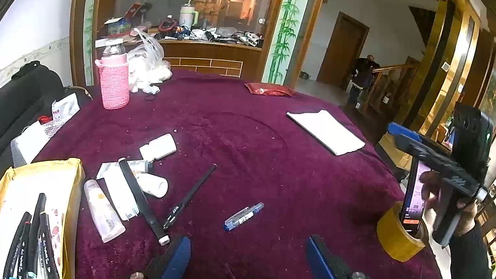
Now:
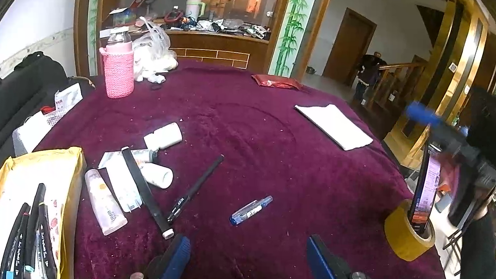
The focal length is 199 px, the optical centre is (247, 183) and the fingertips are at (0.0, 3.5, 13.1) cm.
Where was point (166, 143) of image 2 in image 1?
[161, 154]
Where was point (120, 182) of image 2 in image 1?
[118, 192]
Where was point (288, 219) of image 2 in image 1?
[279, 224]
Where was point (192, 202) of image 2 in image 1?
[186, 210]
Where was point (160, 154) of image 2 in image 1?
[156, 164]
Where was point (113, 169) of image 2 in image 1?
[111, 179]
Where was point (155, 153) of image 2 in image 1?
[151, 164]
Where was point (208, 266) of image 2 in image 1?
[204, 270]
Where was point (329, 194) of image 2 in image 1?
[320, 199]
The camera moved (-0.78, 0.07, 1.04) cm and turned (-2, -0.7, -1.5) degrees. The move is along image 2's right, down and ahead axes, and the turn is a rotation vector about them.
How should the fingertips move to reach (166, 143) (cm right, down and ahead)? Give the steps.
Same point in image 1: (161, 154)
Lens distortion: small
With the camera's turn undone = (161, 154) rotated by (2, 0.7, 1.5) degrees = (164, 145)
Shift in x = 164 − 166 = -2 px, too small to triangulate
Estimated depth ≈ 28.8 cm
Right of the camera ≈ -12.6 cm
Down from the camera ≈ -6.3 cm
Offset = (right, down, depth) − fingertips = (-12.6, -6.3, 28.8) − (0.0, 3.5, 13.1) = (-12.6, -9.8, 15.7) cm
If I closed now, would that point be between the fingertips? no
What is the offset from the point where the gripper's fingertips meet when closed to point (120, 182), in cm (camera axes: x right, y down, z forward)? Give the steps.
Same point in image 1: (118, 192)
Lens distortion: too large to triangulate
Estimated depth ≈ 19.5 cm
Right of the camera ≈ -14.6 cm
Down from the camera ≈ -0.2 cm
Offset = (right, down, depth) − fingertips = (-14.6, -0.2, 19.5) − (0.0, 3.5, 13.1) = (-14.6, -3.7, 6.4) cm
If I closed now, would that point be between the fingertips? no
